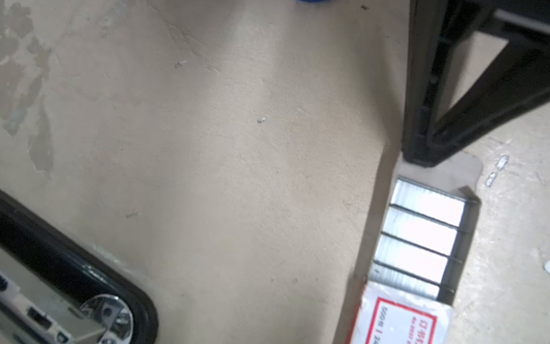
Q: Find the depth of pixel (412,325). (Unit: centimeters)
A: 13.1 cm
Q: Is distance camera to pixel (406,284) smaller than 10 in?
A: Yes
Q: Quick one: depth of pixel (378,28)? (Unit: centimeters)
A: 16.2 cm
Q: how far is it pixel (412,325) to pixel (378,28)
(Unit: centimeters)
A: 13.6 cm
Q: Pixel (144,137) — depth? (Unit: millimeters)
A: 174 mm
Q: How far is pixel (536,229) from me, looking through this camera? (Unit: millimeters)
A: 134 mm
